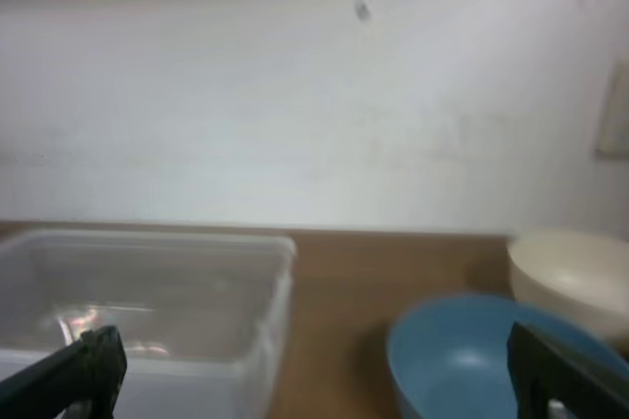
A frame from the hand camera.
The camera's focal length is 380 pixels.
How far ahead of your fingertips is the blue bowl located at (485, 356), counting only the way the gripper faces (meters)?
The approach depth from the fingertips to the blue bowl located at (485, 356) is about 0.19 meters.
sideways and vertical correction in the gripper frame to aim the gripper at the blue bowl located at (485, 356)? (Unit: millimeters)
The sideways and vertical offset from the gripper's axis to the blue bowl located at (485, 356) is 162 millimeters to the right and 196 millimeters down.
